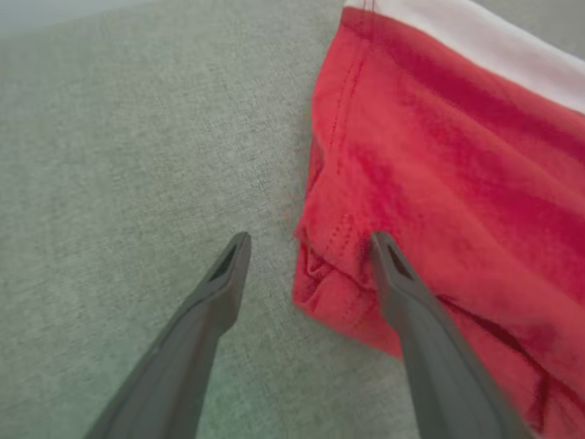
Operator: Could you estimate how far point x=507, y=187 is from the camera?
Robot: ~12.0 centimetres
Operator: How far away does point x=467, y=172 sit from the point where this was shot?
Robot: ~12.6 centimetres
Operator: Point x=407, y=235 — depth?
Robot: ~10.9 centimetres
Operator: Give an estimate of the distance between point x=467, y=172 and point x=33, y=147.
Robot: ~19.2 centimetres
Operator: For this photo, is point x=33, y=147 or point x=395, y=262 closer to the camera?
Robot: point x=395, y=262
